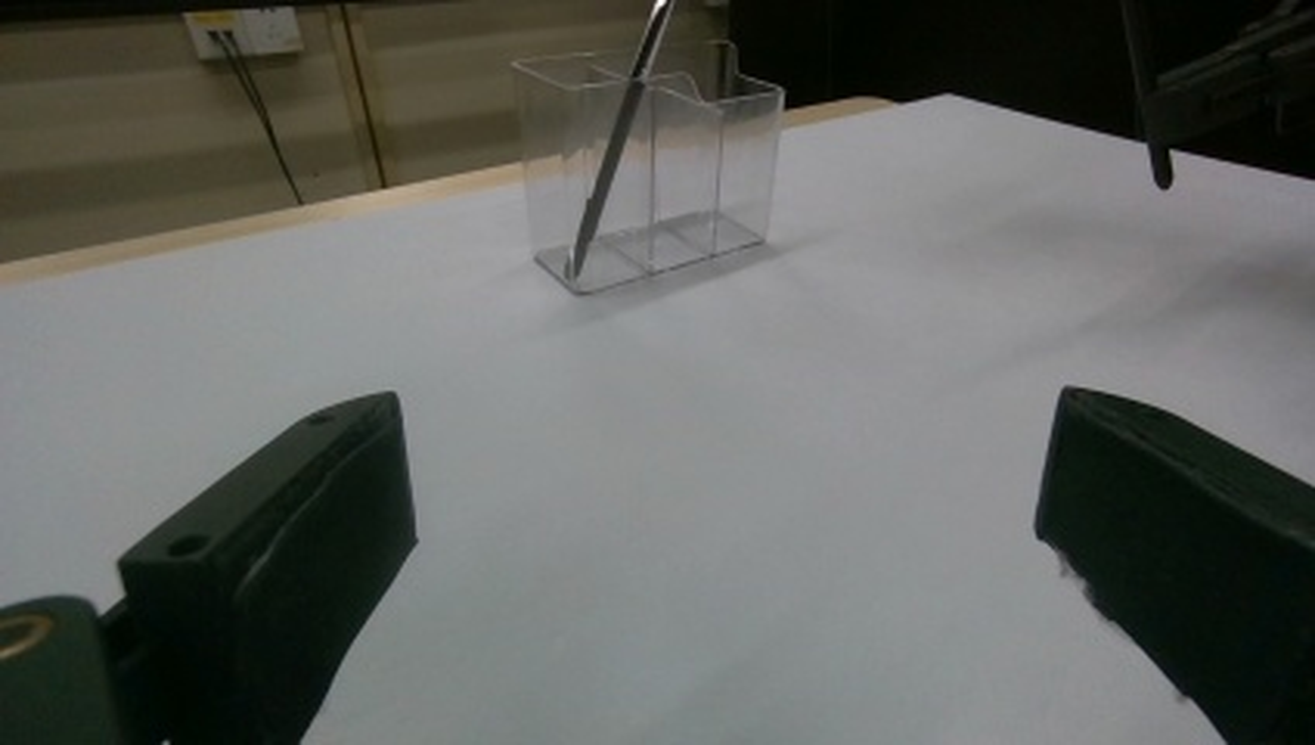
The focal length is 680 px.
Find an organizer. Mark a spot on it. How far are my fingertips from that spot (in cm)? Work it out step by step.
Where the fingertips would meet: pixel (716, 416), depth ≈ 11.4 cm
Organizer: pixel (686, 212), depth ≈ 34.6 cm
Ahead = object depth - fingertip depth = 34.6 - 11.4 = 23.2 cm
Right of the fingertips ≈ 0.5 cm
Down from the fingertips ≈ -8.9 cm
Total distance = √(ahead² + right² + down²) = √(23.2² + 0.5² + (-8.9)²) = 24.9 cm
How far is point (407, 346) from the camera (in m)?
0.303
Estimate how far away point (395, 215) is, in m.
0.419
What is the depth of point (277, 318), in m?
0.321
